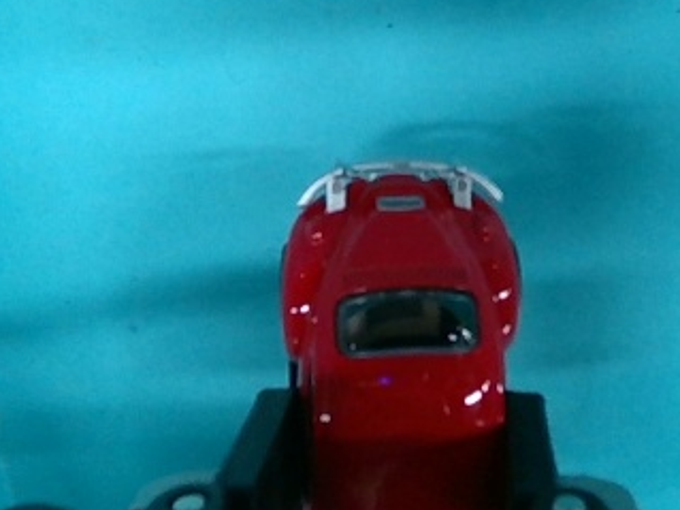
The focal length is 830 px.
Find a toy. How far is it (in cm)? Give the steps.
Position in the image: (399, 255)
Edges: (303, 406), (504, 406)
Size in pixels = 504 − 303 = 201 px
Real size ≈ 3.4 cm
Distance = focal length × real size ÷ size in pixels = 830 × 3.4 ÷ 201 = 14.0 cm
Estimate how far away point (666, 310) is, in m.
0.22
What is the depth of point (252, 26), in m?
0.18
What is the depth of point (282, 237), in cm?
20.2
